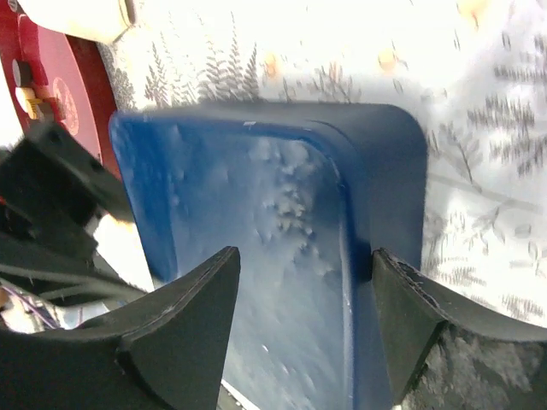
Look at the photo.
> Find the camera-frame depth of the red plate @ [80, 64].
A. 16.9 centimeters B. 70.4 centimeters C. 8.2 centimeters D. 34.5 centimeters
D
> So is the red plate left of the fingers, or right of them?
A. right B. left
B
